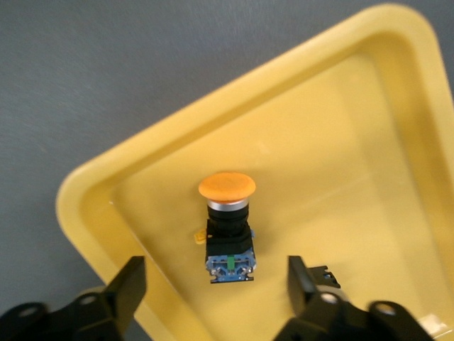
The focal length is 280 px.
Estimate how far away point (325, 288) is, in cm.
20.4
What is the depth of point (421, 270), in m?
0.247
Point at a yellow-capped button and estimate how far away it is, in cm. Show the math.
Position in the image: (225, 186)
Opposite edges: (198, 187), (255, 187)
Size in the image = 255 - 198 = 57 px
True size ≈ 3.8 cm
Distance = focal length · true size / size in the image = 280 · 3.8 / 57 = 18.7 cm
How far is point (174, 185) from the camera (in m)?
0.208
